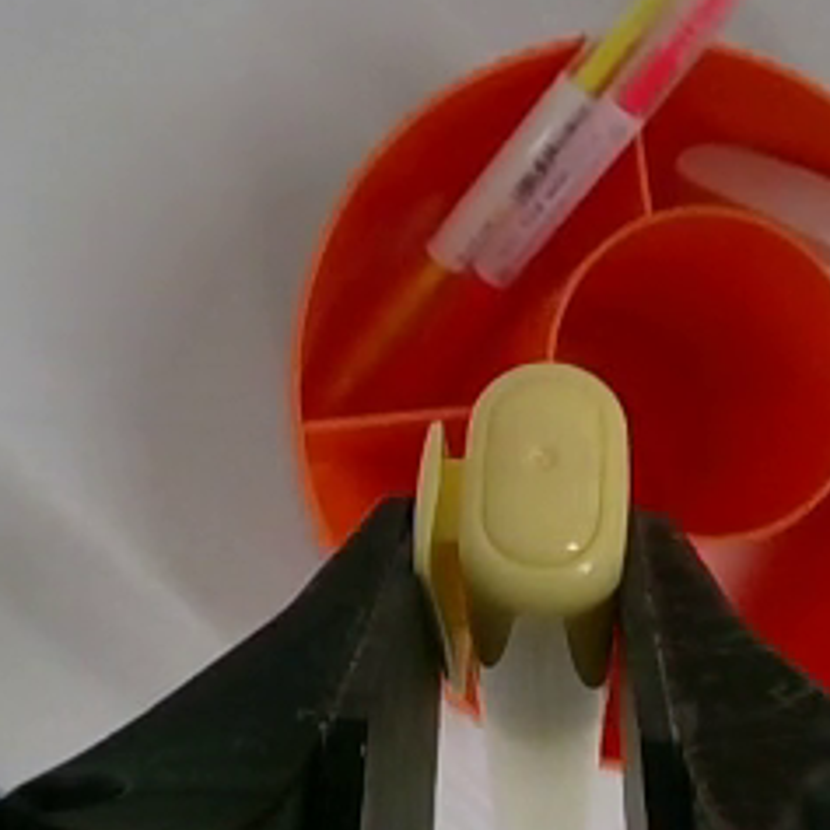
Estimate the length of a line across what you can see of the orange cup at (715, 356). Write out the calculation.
Real size ≈ 6.2 cm
Edge pixels: (641, 222), (803, 513)
Size in pixels = sqrt((803 - 641)^2 + (513 - 222)^2) = 333 px
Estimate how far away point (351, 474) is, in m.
0.262
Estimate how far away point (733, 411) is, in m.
0.305
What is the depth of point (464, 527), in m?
0.125
